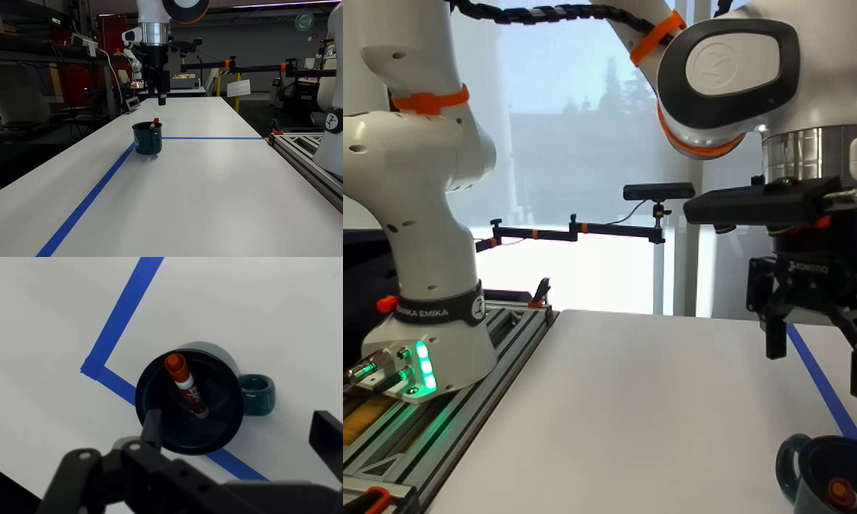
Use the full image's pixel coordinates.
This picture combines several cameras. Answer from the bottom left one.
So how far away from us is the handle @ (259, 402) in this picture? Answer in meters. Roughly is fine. 0.25
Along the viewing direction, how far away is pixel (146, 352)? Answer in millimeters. 354
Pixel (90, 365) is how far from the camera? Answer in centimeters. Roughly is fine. 38
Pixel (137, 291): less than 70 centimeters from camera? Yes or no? yes
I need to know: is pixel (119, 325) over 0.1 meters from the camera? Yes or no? yes
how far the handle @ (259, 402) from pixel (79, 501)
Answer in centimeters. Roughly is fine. 20
